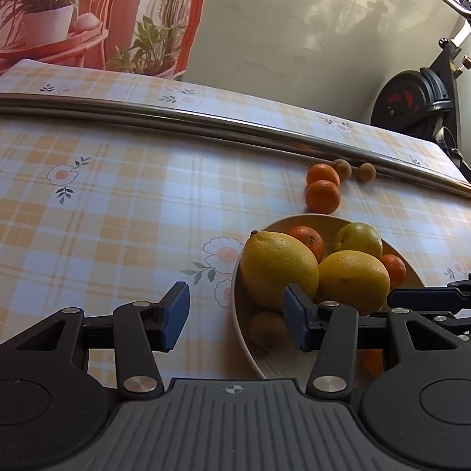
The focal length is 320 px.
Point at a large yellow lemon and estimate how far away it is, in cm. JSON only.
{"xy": [273, 261], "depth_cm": 20.9}
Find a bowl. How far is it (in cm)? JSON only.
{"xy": [277, 362], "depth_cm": 20.5}
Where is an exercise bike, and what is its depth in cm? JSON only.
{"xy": [418, 104], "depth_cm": 113.6}
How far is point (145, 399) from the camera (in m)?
0.056
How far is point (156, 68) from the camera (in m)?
1.011
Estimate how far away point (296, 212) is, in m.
0.333
